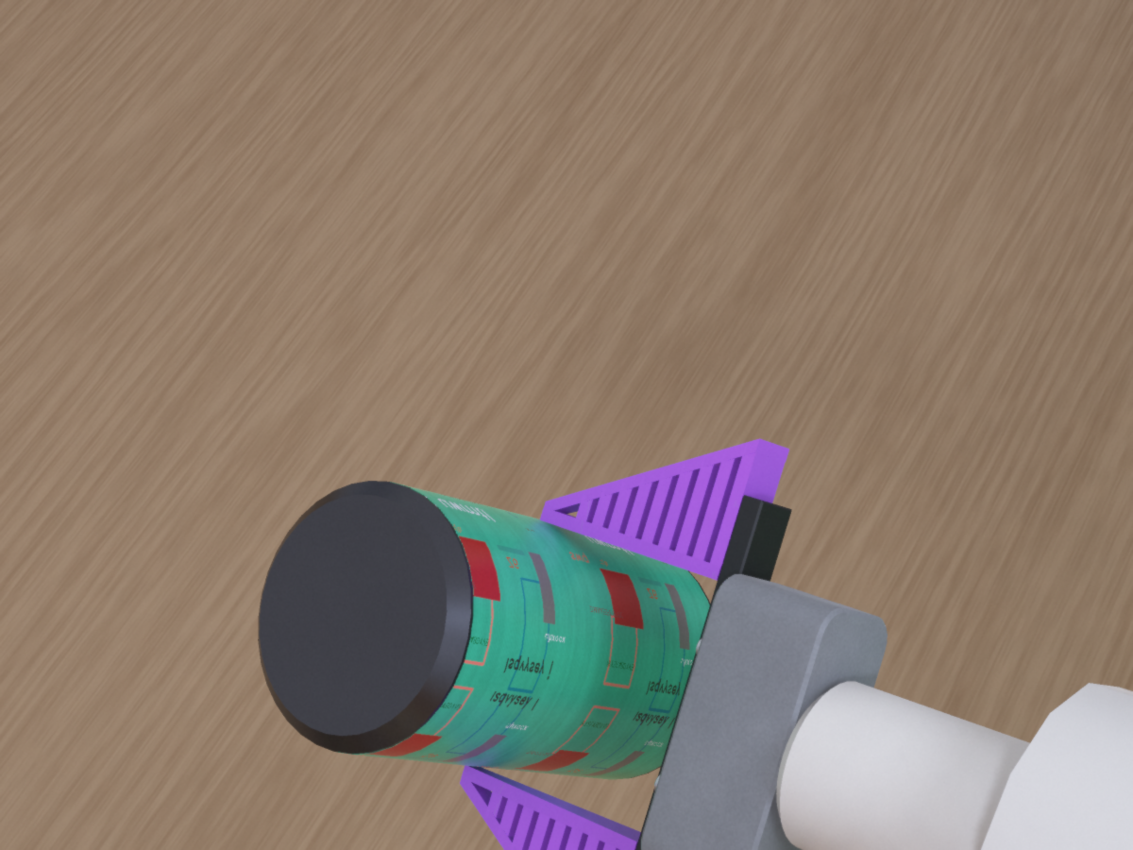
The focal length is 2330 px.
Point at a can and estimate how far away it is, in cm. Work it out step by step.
Position in the image: (474, 637)
Edges: (444, 762), (508, 511)
Size in the image = sqrt((508 - 444)^2 + (762 - 511)^2) = 259 px
True size: about 6.4 cm
Distance = focal length * true size / size in the image = 2330 * 6.4 / 259 = 57.6 cm
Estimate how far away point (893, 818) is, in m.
0.513
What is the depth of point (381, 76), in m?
2.384
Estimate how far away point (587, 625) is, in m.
0.582
